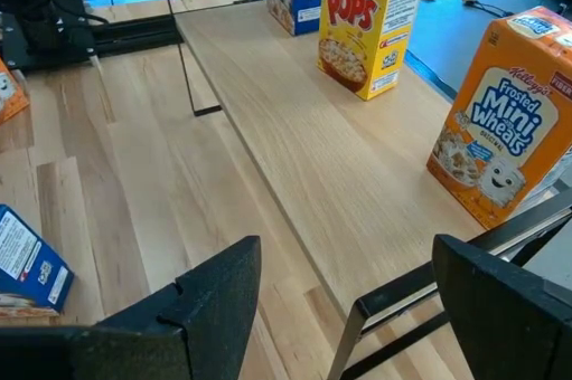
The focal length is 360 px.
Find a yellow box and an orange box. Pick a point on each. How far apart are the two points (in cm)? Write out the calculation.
Yellow box: at (368, 12), depth ~ 28.3 cm
Orange box: at (552, 84), depth ~ 18.2 cm
Gap across the image ~ 11.6 cm
Depth gap = 28.3 - 18.2 = 10.1 cm
Distance = sqrt(gap across the image**2 + depth gap**2) = sqrt(11.6**2 + 10.1**2) = 15.4 cm
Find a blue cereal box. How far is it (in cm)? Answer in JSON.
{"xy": [12, 276], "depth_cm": 27.4}
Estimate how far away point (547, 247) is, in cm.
145.7
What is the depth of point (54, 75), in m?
0.563
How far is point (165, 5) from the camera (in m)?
0.722
